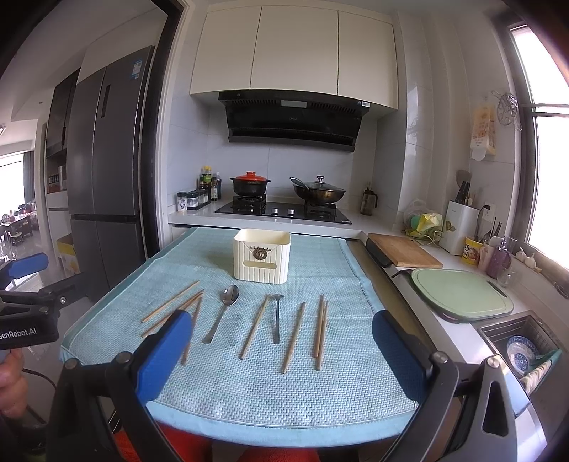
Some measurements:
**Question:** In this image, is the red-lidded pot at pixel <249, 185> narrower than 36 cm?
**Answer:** Yes

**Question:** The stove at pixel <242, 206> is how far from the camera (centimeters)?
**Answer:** 129.3 cm

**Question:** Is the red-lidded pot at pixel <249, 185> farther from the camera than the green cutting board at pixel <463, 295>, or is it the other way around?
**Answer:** The red-lidded pot

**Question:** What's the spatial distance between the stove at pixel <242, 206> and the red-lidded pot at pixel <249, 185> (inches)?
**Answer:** 5.3 in

